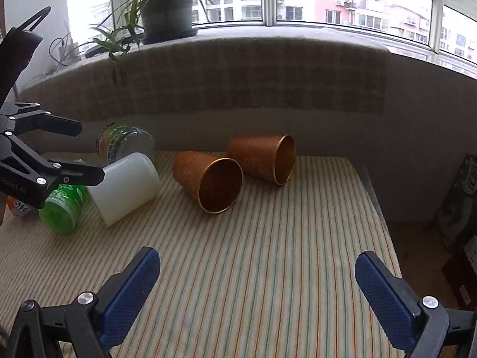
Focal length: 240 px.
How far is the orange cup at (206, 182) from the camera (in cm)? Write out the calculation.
Actual size ~ 9.6 cm
Edge pixels: (173, 176), (240, 189)
Size in the image = sqrt((240 - 173)**2 + (189 - 176)**2) = 68 px
Distance from the camera = focal length * actual size / size in the image = 240 * 9.6 / 68 = 33.9 cm
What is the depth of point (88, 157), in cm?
44.5
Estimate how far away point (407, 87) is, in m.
0.359
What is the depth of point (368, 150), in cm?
45.3
